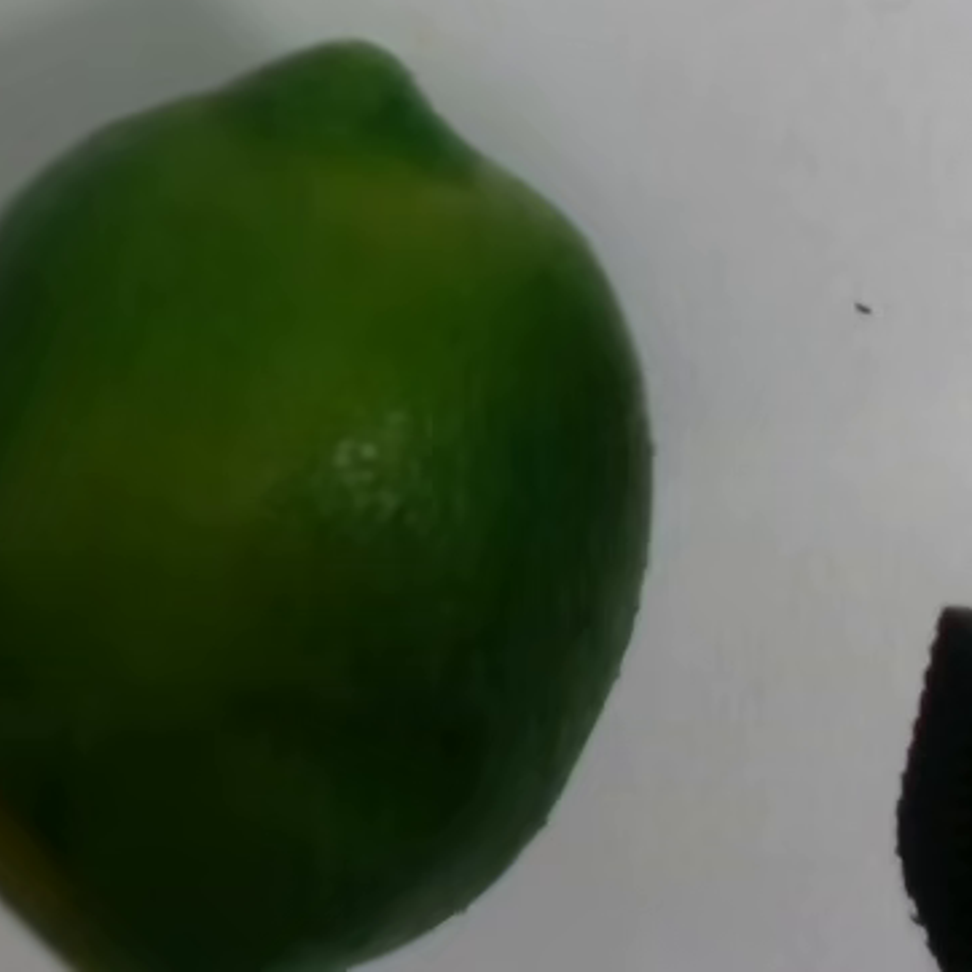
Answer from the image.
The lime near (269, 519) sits 18 mm from the gripper's fingertips.
